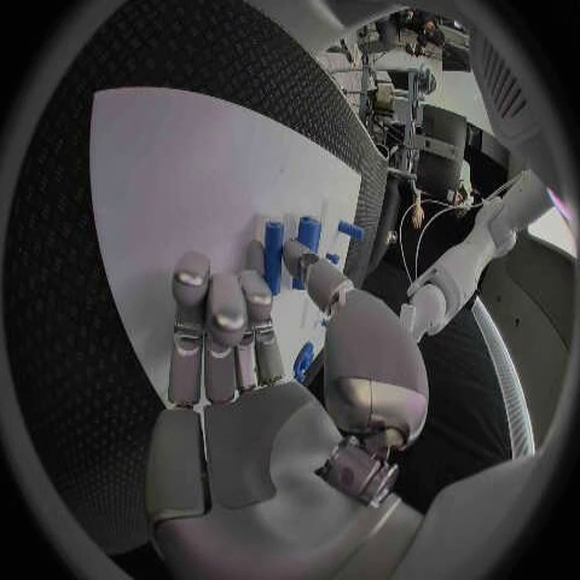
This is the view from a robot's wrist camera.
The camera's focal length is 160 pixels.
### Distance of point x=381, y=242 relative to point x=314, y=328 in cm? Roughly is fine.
Looks like 115 cm.

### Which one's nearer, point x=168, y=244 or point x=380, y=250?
Looks like point x=168, y=244.

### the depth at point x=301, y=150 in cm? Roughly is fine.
That's 14 cm.

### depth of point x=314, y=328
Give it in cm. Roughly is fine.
Estimated at 33 cm.

